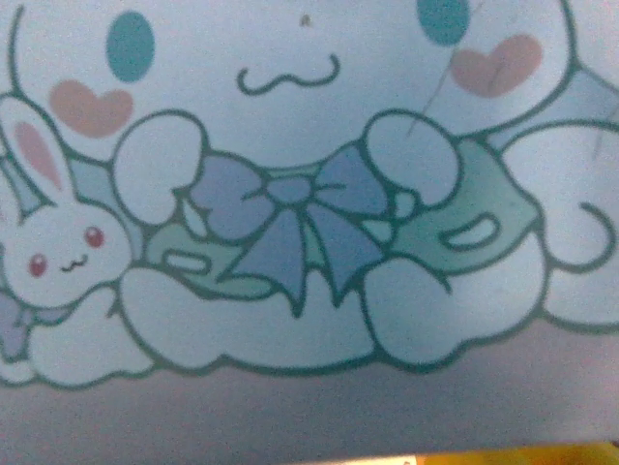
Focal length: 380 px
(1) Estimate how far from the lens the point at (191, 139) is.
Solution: About 4.1 cm.
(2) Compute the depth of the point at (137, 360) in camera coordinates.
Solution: About 4.0 cm.
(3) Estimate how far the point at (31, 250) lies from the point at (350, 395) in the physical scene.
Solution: About 3.8 cm.
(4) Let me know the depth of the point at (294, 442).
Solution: About 3.9 cm.
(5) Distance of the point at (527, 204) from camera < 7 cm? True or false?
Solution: True.
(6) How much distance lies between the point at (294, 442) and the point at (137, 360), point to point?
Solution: About 1.9 cm.
